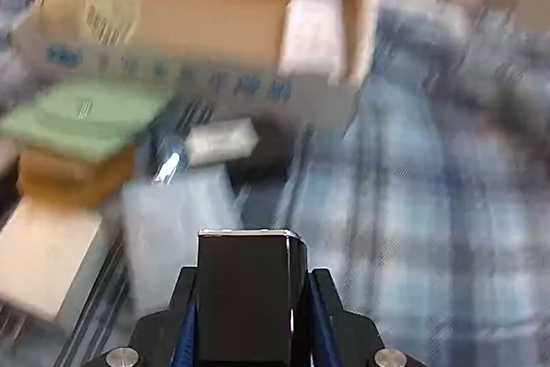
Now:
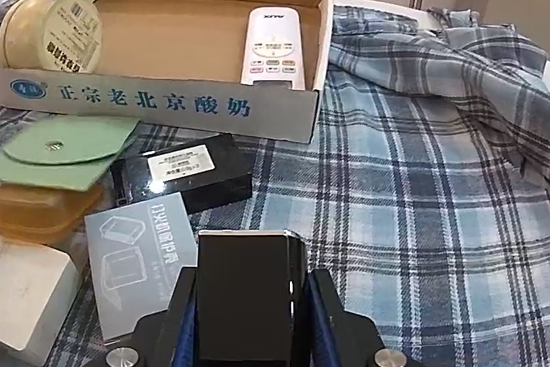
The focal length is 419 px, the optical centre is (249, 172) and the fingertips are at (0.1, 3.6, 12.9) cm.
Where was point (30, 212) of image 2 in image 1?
[59, 180]
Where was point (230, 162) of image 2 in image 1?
[271, 142]
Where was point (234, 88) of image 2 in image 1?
[276, 69]
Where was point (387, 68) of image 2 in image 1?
[425, 64]
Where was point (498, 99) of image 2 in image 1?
[530, 106]
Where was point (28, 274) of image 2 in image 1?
[56, 243]
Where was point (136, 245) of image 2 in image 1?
[175, 219]
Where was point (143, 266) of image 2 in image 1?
[182, 240]
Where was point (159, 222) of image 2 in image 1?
[197, 198]
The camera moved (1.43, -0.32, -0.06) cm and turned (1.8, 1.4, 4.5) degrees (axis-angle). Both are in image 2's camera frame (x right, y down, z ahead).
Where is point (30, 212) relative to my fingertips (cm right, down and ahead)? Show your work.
In image 1: (59, 180)
Lens distortion: too large to triangulate
Depth by eye: about 16.4 cm
Right of the camera: about -9.5 cm
Down from the camera: about 1.7 cm
From the fingertips = (right, down, depth) - fingertips = (-9.5, 1.7, 16.4) - (0.1, 3.6, 12.9) = (-9.6, -1.9, 3.5) cm
Between the fingers? no
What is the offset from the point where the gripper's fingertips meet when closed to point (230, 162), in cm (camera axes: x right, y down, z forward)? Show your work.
In image 1: (271, 142)
Lens distortion: small
Corrected for the turn = (271, 142) rotated by (-1.8, -1.4, -4.5) degrees = (259, 154)
Parallax in x = 259 - 230 = 29 px
Pixels from centre = 259 - 249 = 10 px
Depth = (focal length * move right - pixels from centre * move ahead) / parallax = (419 * 1.43 - 10 * (-0.06)) / 29 = (599.17 - (-0.6)) / 29 = 599.77 / 29 = 20.7 cm
Right of the camera = (x - centre x) * depth / focal length = (230 - 249) * 20.7 / 419 = -0.9 cm
Down from the camera = (y - centre y) * depth / focal length = (162 - 172) * 20.7 / 419 = -0.5 cm
From the fingertips = (right, down, depth) - fingertips = (-0.9, -0.5, 20.7) - (0.1, 3.6, 12.9) = (-1.0, -4.1, 7.8) cm
Between the fingers? no
